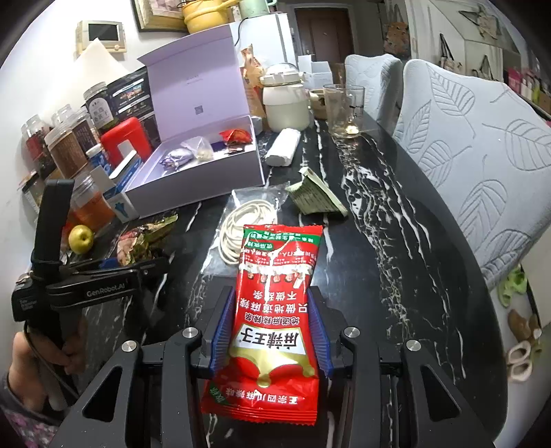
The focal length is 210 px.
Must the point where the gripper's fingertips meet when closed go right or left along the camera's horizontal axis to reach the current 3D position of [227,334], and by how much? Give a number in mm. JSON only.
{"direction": "left", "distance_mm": 21}

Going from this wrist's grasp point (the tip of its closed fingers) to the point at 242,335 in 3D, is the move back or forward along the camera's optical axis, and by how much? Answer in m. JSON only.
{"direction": "back", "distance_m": 0.029}

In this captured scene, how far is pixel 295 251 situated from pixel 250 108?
42.2 centimetres

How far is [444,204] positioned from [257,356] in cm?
30.3

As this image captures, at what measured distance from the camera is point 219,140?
0.447 m

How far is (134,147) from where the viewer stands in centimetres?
34.1

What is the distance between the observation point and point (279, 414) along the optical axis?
0.224 ft

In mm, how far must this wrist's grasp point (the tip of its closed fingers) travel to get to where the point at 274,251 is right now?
27

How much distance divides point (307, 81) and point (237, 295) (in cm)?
94.9

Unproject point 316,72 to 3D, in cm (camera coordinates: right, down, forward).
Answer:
(18.2, -65.0, 64.9)

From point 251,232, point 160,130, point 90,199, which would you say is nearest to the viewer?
point 251,232

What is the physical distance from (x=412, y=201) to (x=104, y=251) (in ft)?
1.581

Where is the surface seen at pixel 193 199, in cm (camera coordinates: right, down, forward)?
(-11.9, -5.5, 30.8)

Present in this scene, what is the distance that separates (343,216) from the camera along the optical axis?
23.8 centimetres

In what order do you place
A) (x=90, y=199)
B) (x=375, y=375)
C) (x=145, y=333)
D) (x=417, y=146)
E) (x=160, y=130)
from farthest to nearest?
(x=160, y=130)
(x=417, y=146)
(x=90, y=199)
(x=145, y=333)
(x=375, y=375)

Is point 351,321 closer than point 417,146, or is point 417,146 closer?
point 351,321

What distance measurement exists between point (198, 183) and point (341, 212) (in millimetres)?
201

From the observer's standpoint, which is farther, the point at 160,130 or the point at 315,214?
the point at 160,130

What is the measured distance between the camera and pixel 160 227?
0.217 meters

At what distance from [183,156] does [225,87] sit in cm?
18.7

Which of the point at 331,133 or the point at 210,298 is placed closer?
the point at 210,298

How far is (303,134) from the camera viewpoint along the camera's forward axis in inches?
16.89

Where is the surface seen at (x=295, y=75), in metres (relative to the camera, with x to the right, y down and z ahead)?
(0.049, -0.326, 0.342)

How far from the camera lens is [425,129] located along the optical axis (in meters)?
0.309

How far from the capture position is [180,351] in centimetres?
6.4

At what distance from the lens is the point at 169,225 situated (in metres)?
0.226

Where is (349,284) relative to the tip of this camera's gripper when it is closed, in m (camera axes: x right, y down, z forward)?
(0.070, 0.008, 0.050)
